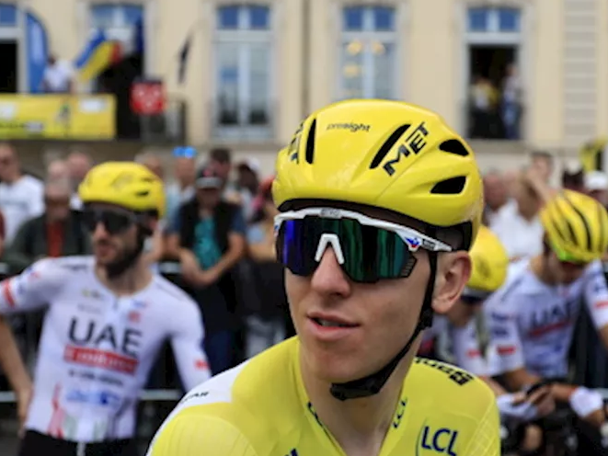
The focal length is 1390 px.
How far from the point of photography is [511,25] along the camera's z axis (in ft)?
105

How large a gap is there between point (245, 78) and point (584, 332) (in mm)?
22385

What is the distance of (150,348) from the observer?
5472 mm

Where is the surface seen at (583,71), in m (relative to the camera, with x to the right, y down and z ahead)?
(6.40, -3.59, 31.62)

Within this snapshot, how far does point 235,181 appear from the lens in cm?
1506

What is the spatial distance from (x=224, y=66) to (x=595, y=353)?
74.7 feet

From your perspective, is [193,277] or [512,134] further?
[512,134]

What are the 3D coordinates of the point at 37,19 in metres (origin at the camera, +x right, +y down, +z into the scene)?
(-6.02, -4.71, 31.68)

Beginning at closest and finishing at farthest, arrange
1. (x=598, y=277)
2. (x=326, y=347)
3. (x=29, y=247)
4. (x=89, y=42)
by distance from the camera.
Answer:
1. (x=326, y=347)
2. (x=598, y=277)
3. (x=29, y=247)
4. (x=89, y=42)

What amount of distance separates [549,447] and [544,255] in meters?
0.86

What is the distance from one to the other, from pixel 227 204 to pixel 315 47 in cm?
2177

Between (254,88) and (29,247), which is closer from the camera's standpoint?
(29,247)

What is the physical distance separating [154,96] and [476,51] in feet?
26.5

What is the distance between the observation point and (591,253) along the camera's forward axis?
596 centimetres

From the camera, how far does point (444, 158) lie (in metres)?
2.37

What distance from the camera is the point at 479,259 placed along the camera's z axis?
5758 millimetres

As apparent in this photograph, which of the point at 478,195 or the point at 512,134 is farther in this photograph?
the point at 512,134

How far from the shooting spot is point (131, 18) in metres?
32.1

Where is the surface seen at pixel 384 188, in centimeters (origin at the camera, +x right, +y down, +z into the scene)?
(13, -7, 227)

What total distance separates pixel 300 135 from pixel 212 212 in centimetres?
830

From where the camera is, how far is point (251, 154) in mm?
31060

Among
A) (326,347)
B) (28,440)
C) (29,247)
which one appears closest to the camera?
(326,347)

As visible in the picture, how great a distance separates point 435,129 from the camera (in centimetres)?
240
